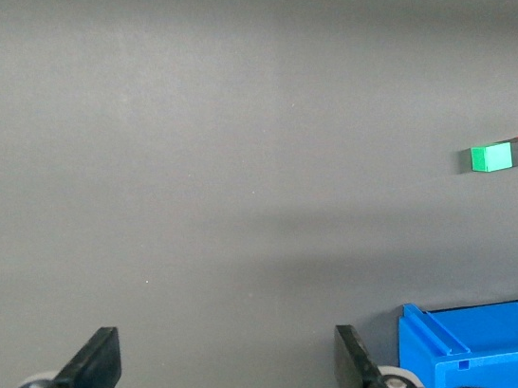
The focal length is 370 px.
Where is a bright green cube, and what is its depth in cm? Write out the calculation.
Position in the image: (490, 157)
Endpoints: (490, 145), (493, 171)
Size in the image = √((493 - 490)² + (171 - 145)²) = 26 px
Real size ≈ 3.7 cm
Depth = focal length · real size / size in the image = 370 · 3.7 / 26 = 52.7 cm
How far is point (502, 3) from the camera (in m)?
0.503
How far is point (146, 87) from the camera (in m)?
0.504
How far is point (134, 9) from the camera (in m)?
0.482
